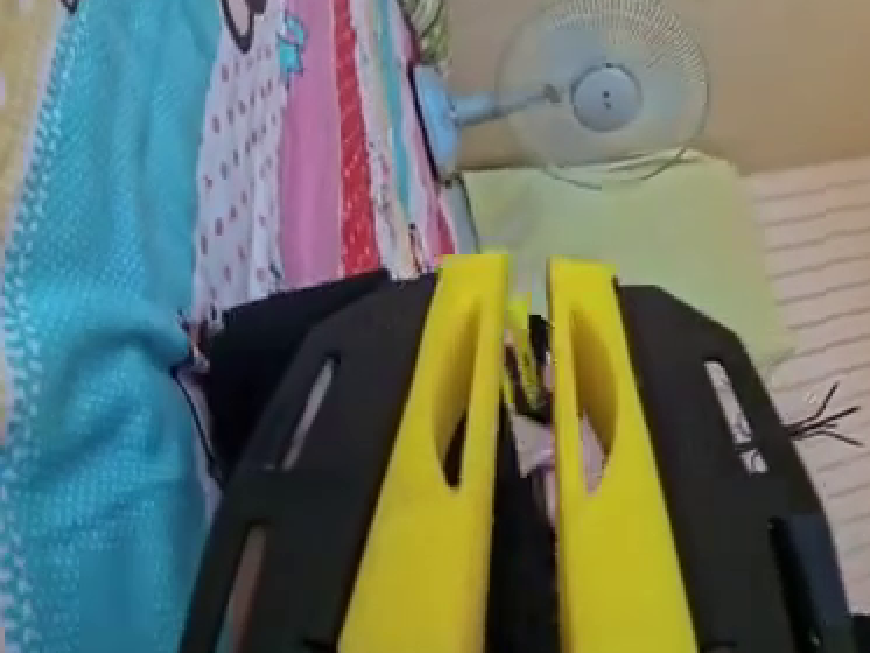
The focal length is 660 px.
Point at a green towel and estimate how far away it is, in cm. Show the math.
Position in the image: (693, 227)
Edge pixels: (468, 191), (765, 272)
Size in the image = sqrt((765 - 468)**2 + (272 - 191)**2) = 308 px
Physical size ~ 125.7 cm
Distance from the camera = focal length * physical size / size in the image = 660 * 125.7 / 308 = 269.4 cm
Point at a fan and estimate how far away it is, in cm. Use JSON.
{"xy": [600, 87], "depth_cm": 142.0}
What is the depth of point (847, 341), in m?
2.829
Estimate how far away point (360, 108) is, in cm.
67.2
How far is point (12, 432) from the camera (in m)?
0.112
